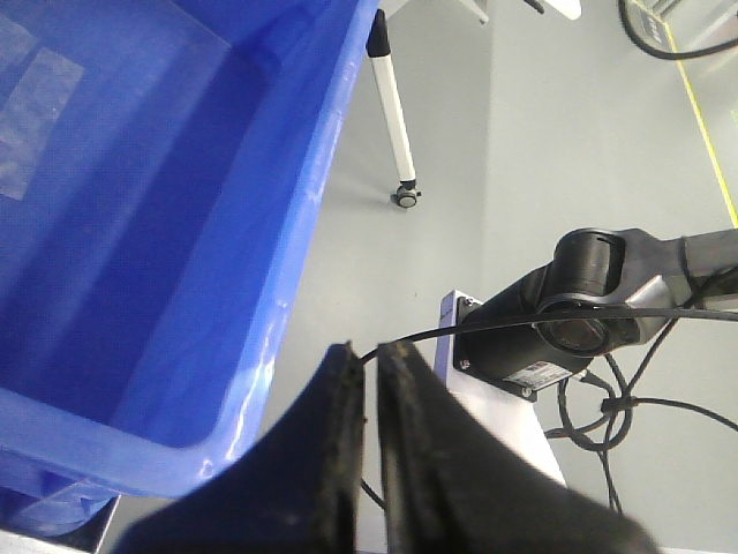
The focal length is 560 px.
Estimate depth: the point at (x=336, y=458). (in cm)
~7.4cm.
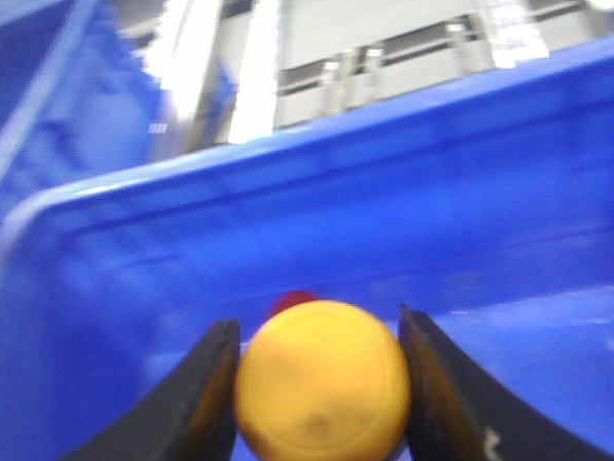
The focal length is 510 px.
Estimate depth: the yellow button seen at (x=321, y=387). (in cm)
~10.5cm.
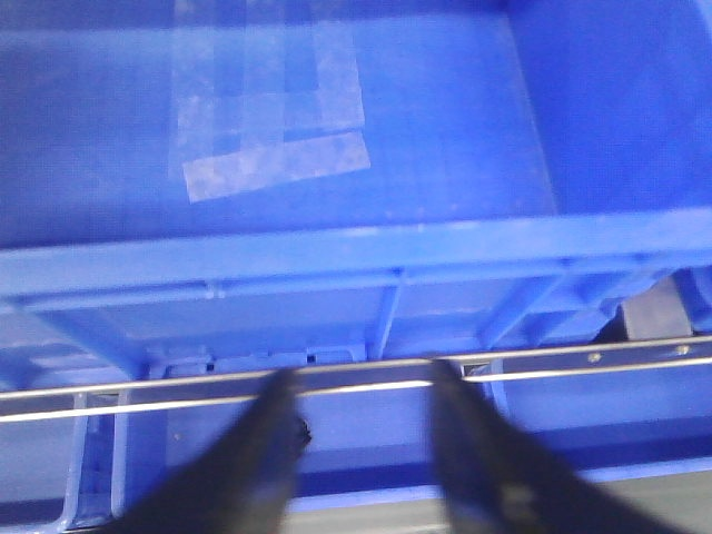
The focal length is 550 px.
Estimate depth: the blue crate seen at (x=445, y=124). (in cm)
~40.0cm.
